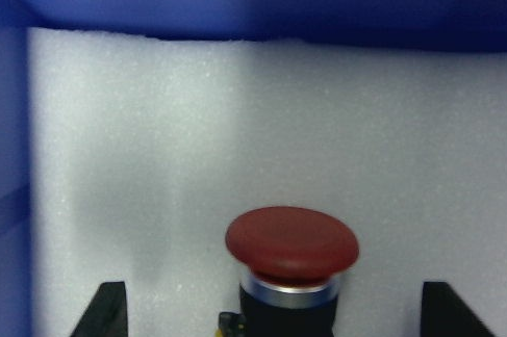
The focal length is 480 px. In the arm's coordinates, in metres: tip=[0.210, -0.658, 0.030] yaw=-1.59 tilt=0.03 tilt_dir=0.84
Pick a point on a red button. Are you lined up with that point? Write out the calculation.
Red button: pixel (293, 245)
Spot straight below the gripper: (278, 291)
Gap right in the picture: about 0.004 m
Gap up in the picture: about 0.025 m
Picture right, in the arm's axes = (cos(yaw), sin(yaw)) = (cos(-1.59), sin(-1.59)) = (-0.019, -1.000)
Picture up, in the arm's axes = (-sin(yaw), cos(yaw)) = (1.000, -0.019)
Move = gap right * picture right + gap up * picture up = 0.004 * (-0.019, -1.000) + 0.025 * (1.000, -0.019) = (0.025, -0.004) m
Target = tip + move = (0.210, -0.658) + (0.025, -0.004) = (0.235, -0.662) m
Distance to move = sqrt(0.025^2 + (-0.004)^2) = 0.025 m
Lined up (within 0.02 m)? 0.025 >= 0.02, so no
